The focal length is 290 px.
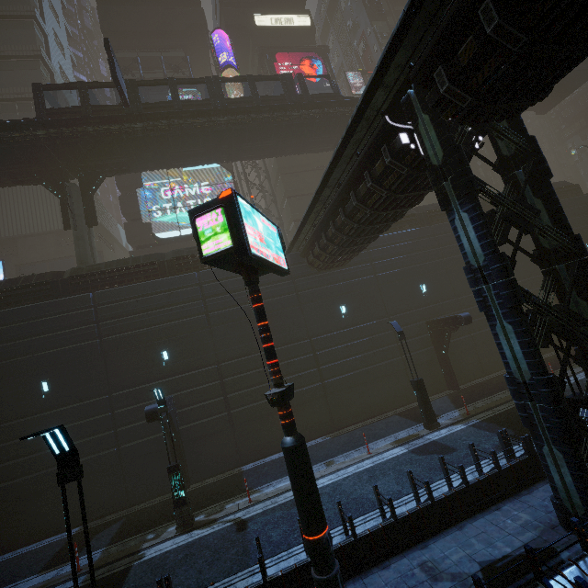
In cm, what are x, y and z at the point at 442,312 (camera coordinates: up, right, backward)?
(-139, 1091, -2162)

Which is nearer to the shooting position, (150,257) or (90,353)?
(90,353)

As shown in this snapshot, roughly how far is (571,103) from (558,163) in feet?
36.3

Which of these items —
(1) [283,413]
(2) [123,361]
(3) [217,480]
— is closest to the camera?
(1) [283,413]

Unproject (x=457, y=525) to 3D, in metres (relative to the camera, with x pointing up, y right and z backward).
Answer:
(-6.34, 4.48, -8.04)

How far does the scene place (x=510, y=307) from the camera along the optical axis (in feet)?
23.2

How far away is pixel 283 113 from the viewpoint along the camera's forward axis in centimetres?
2353

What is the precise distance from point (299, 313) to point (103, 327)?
1173 centimetres

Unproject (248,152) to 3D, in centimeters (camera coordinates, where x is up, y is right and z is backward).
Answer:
(1263, -405, -2616)

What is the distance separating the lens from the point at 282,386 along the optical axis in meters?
6.71

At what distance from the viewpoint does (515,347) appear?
7.14m

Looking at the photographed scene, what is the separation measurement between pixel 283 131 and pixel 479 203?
21593 mm

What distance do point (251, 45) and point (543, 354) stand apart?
47.6 metres

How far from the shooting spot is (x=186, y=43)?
36969 mm

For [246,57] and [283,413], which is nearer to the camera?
[283,413]

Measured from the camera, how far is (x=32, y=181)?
21.6 meters

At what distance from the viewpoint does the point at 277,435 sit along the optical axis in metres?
17.8

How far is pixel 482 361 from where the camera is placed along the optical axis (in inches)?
853

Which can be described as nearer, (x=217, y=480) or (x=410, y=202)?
(x=410, y=202)

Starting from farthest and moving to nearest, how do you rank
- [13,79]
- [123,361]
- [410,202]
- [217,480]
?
[13,79] → [123,361] → [217,480] → [410,202]

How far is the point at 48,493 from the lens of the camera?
49.2ft

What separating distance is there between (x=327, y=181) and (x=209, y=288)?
10203 millimetres

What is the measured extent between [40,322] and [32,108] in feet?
112
